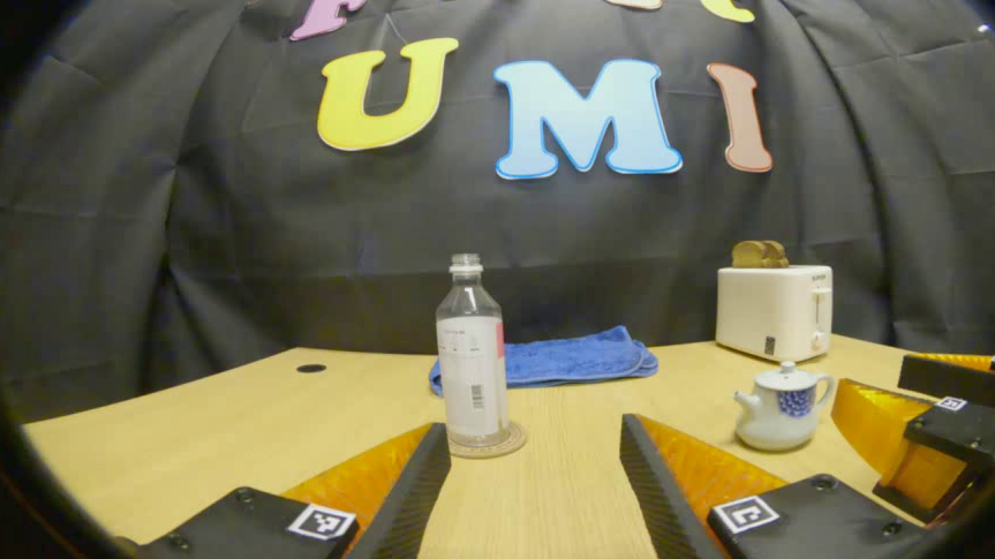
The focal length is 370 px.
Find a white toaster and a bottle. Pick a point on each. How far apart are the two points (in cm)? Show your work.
White toaster: pixel (775, 302), depth: about 48.7 cm
Bottle: pixel (467, 317), depth: about 33.1 cm
Difference in the image plane: about 45.8 cm
Depth difference = 48.7 - 33.1 = 15.6 cm
Total distance = sqrt(difference in the image plane^2 + depth difference^2) = sqrt(45.8^2 + 15.6^2) = 48.4 cm
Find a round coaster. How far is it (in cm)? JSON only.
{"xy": [513, 440], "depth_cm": 34.1}
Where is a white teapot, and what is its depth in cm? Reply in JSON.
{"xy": [775, 427], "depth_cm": 23.6}
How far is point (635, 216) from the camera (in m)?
0.690
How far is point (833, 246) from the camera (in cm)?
67.5
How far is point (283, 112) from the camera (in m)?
0.696
